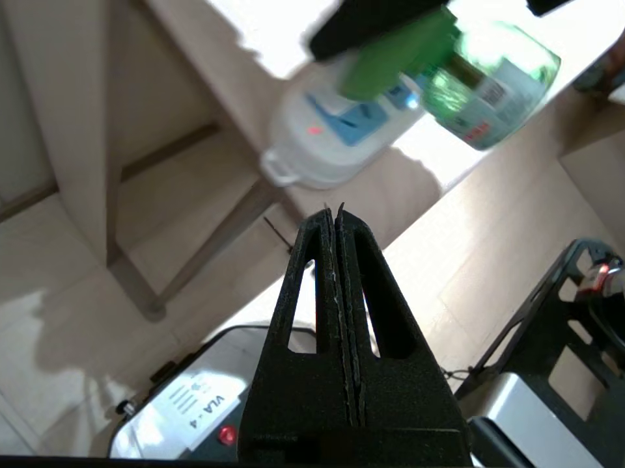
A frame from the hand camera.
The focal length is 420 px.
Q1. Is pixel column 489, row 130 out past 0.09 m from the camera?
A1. yes

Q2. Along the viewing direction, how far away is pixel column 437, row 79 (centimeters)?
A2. Maybe 18.0 cm.

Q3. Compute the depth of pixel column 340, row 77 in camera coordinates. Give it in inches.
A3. Somewhere near 7.6 in.

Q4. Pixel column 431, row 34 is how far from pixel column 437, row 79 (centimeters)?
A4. I get 2.0 cm.

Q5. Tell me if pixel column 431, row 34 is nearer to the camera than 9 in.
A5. yes

